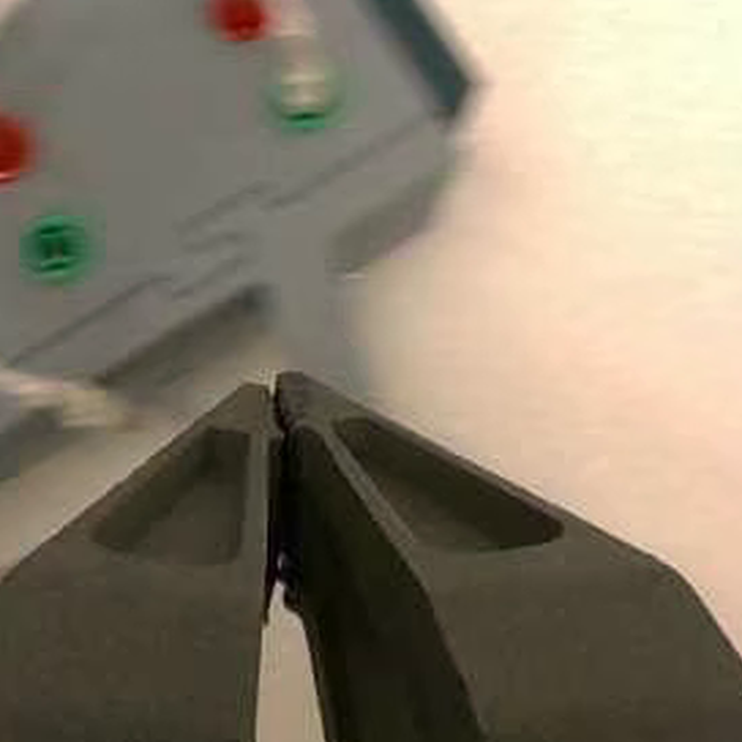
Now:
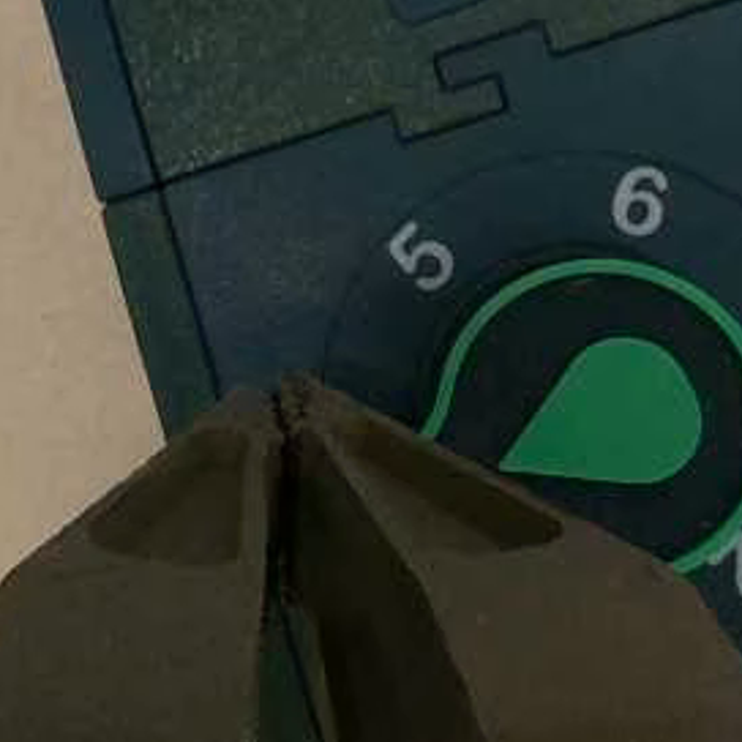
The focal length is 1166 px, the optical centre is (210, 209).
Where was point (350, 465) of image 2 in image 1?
on the gripper
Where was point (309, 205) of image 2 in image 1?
out of view
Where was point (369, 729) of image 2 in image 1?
on the gripper
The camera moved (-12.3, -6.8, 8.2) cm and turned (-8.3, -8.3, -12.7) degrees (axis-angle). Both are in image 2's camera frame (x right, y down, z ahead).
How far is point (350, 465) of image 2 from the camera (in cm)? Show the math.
In image 1: it moves with the camera, so can't triangulate
Depth ≈ 10.7 cm
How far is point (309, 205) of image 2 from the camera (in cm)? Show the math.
In image 1: out of view, so can't triangulate
Depth ≈ 17.4 cm
